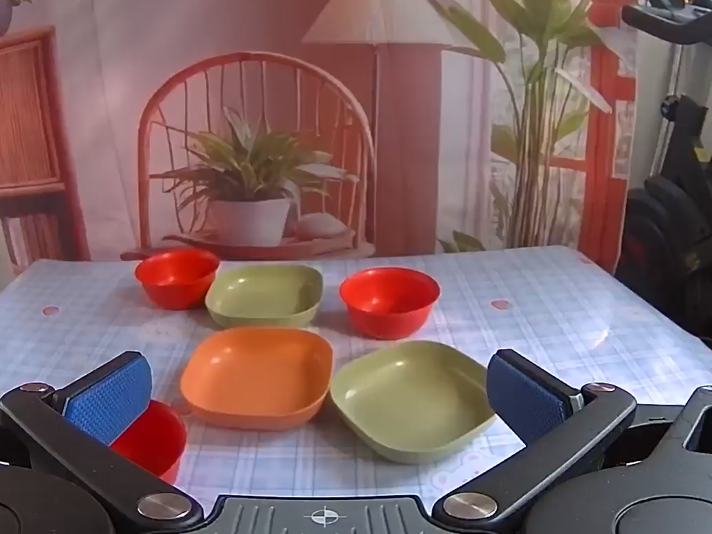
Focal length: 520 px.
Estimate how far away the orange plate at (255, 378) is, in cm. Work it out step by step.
True span ≈ 15.3 cm
Edge pixels: (181, 376), (329, 380)
Apparent span = √((329 - 181)² + (380 - 376)²) = 148 px
Depth = focal length · true span / apparent span = 520 · 15.3 / 148 = 53.8 cm
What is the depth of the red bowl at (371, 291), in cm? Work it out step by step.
True span ≈ 10.9 cm
Edge pixels: (344, 303), (434, 303)
Apparent span = 434 - 344 = 90 px
Depth = focal length · true span / apparent span = 520 · 10.9 / 90 = 63.0 cm
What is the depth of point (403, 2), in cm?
78.2
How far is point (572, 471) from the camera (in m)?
0.06
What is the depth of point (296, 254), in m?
0.95
